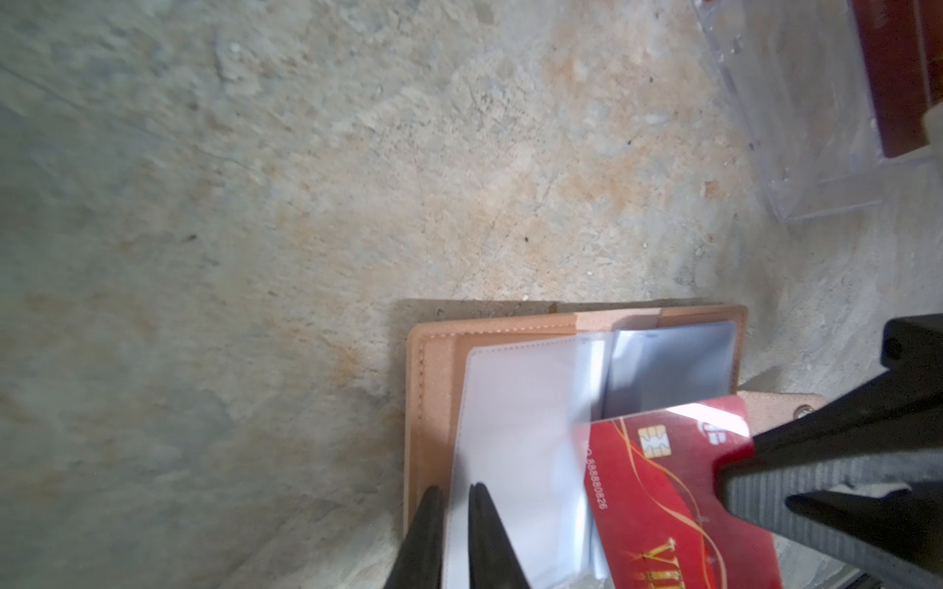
| end-effector offset to the card holder @ [433, 346] (centimeters; use signs: + is right and down and forward) | (-0.5, -3.9, +1.6) |
| lateral correction for the red card @ [663, 490] (centimeters; positive means right) | +7.4 |
| fingers to the red card @ [663, 490] forward along the tool axis (centimeters) | 1.4 |
